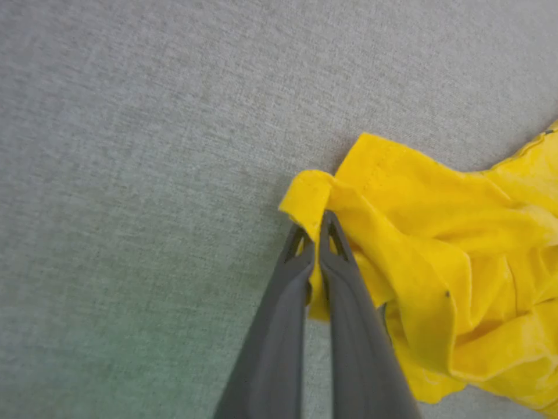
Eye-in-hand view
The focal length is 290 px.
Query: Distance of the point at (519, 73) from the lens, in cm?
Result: Along the camera's viewing axis, the point at (519, 73) is 16.8 cm out.
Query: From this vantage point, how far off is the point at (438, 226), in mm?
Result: Seen from the camera, the point at (438, 226) lies at a depth of 110 mm.
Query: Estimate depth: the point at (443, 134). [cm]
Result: Along the camera's viewing axis, the point at (443, 134) is 14.0 cm out.
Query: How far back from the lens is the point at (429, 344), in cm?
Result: Along the camera's viewing axis, the point at (429, 344) is 9.5 cm out.
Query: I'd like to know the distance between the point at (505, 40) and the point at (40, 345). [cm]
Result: A string stretched from the point at (505, 40) to the point at (40, 345) would measure 28.4 cm.
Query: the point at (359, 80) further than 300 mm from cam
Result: No
